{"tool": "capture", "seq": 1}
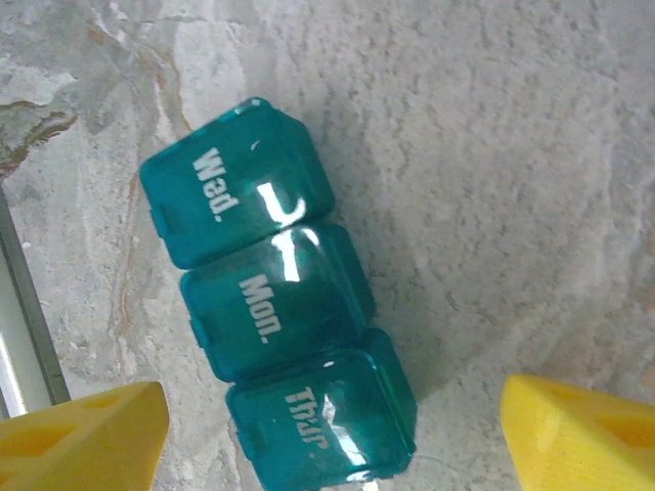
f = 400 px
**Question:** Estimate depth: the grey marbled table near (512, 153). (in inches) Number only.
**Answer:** 3.6

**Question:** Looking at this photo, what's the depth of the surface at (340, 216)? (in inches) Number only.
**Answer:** 4.2

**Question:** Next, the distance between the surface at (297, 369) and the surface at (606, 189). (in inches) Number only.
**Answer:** 3.1

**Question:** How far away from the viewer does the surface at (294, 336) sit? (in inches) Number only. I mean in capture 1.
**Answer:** 3.5

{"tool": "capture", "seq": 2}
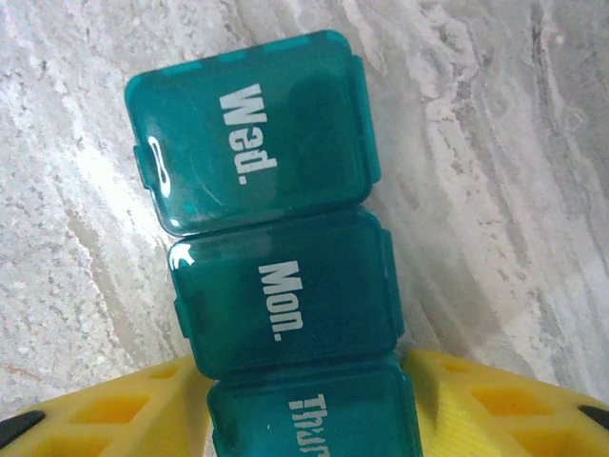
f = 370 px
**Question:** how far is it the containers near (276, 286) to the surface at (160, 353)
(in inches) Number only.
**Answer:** 1.8

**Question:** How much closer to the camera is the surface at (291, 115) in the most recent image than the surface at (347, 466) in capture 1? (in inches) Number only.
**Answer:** 0.9

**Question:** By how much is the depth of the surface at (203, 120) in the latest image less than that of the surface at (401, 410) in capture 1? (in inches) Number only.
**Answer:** 0.8

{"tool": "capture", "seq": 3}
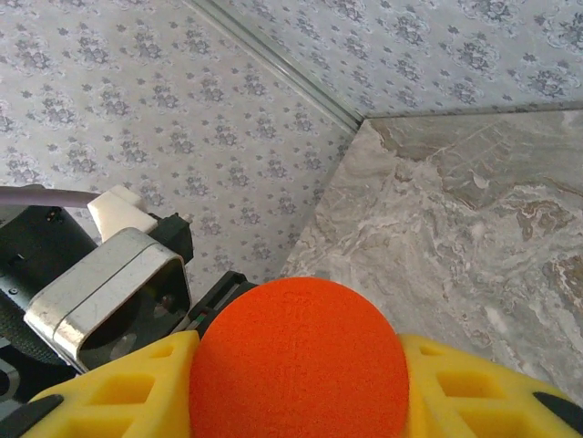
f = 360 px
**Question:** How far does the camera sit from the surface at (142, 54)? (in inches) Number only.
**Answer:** 24.3

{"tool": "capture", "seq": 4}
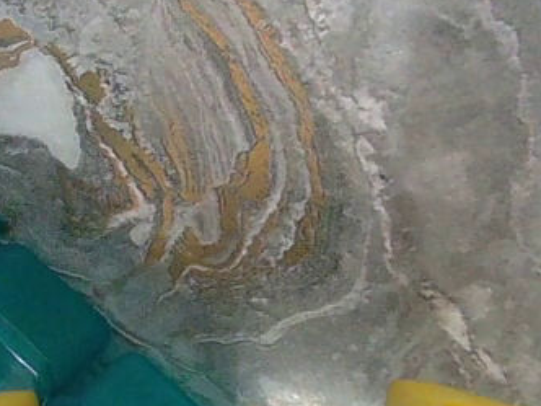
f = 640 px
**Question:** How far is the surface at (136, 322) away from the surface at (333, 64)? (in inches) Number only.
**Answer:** 2.2

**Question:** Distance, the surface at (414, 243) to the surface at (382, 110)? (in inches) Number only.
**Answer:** 0.8

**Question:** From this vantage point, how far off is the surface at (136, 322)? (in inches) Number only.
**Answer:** 4.4

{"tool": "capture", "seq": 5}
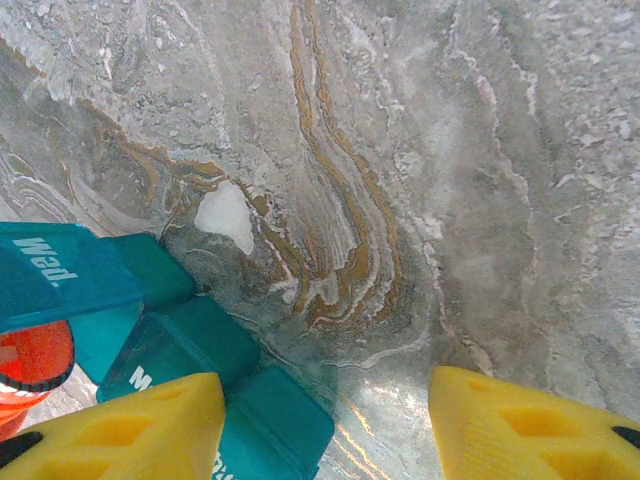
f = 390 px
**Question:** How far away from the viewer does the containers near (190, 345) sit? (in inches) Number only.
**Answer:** 3.8

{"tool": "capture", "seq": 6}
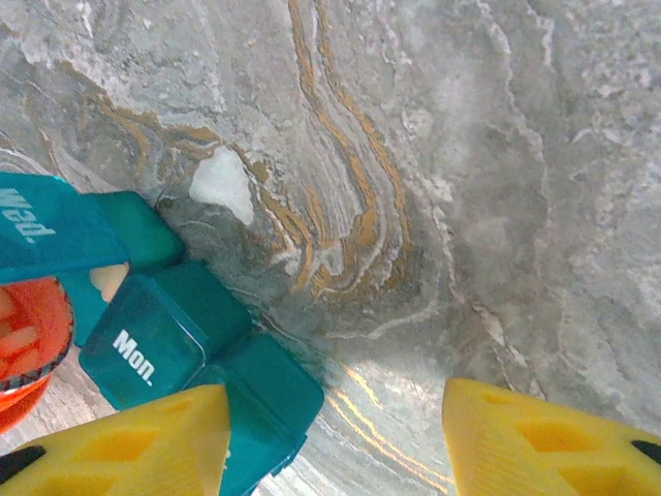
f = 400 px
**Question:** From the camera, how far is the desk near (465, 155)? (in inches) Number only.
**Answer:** 3.4

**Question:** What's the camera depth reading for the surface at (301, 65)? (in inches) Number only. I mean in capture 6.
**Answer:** 3.7

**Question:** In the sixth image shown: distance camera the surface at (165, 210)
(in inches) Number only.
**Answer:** 4.7

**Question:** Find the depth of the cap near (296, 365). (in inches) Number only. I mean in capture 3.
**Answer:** 2.9

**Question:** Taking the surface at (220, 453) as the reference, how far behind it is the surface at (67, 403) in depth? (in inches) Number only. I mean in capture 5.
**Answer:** 2.5

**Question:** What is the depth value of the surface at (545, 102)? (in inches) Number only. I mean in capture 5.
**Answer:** 3.1

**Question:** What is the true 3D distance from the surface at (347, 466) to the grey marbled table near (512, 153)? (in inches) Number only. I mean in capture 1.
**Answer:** 3.2

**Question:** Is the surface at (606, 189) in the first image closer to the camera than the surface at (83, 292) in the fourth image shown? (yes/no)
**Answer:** Yes

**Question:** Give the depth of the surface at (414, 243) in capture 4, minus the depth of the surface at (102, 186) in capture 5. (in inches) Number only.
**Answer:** -1.3

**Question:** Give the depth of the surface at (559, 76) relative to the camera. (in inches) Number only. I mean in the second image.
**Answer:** 3.1

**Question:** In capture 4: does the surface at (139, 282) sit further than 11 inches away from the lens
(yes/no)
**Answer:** No

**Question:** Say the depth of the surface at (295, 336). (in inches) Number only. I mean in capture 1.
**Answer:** 3.5

